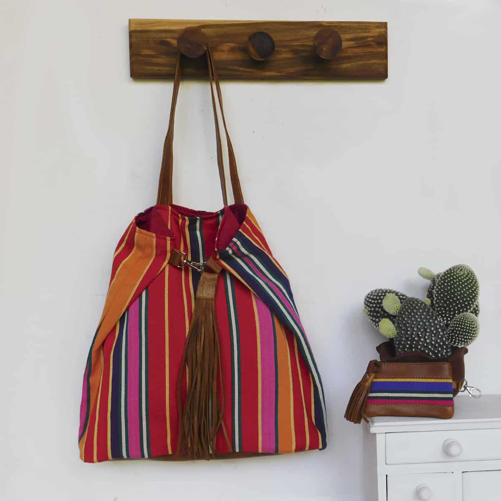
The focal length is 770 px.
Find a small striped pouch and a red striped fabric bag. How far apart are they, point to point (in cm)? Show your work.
Small striped pouch: at (403, 391), depth ≈ 122.6 cm
Red striped fabric bag: at (198, 338), depth ≈ 125.0 cm
Offset in the image plane ≈ 33.9 cm
Depth offset = 125.0 − 122.6 = 2.4 cm
Distance = √(offset in the image plane² + depth offset²) = √(33.9² + 2.4²) = 34.0 cm
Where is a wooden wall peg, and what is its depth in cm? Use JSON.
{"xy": [245, 51], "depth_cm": 134.9}
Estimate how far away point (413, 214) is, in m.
1.388
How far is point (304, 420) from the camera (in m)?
1.267
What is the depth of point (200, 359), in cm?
123.8
